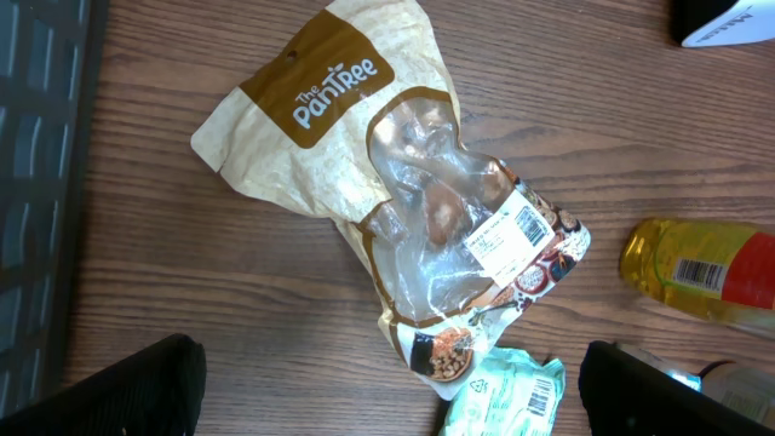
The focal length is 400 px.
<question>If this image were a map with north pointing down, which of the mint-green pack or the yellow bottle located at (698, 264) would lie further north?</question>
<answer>The mint-green pack.</answer>
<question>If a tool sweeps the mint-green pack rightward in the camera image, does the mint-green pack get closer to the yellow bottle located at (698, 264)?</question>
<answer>Yes.</answer>
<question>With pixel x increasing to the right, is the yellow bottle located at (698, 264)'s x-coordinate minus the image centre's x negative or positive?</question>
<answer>Positive.</answer>
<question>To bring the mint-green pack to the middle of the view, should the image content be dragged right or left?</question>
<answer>Left.</answer>
